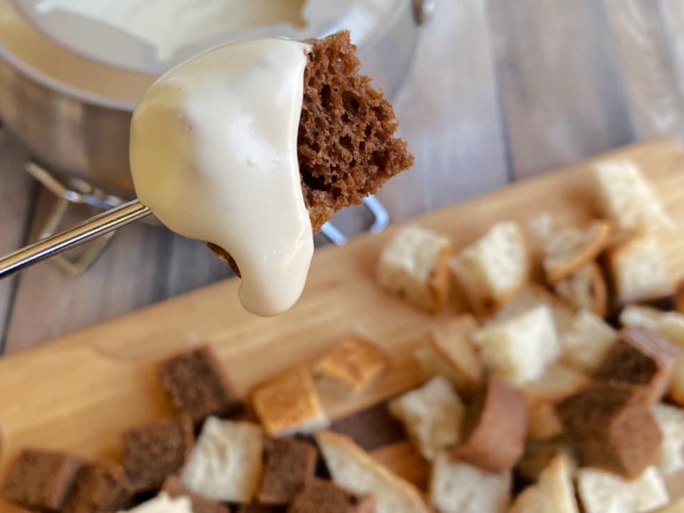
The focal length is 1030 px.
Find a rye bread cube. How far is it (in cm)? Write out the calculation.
Position in the image: (611, 429)
Opposite edges: (567, 398), (656, 459)
Size in pixels = sqrt((656 - 567)^2 + (459 - 398)^2) = 108 px
True size: about 2.3 cm
Distance = focal length * true size / size in pixels = 1030 * 2.3 / 108 = 21.9 cm
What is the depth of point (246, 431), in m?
0.226
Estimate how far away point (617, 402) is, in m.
0.219
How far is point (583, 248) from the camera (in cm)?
24.3
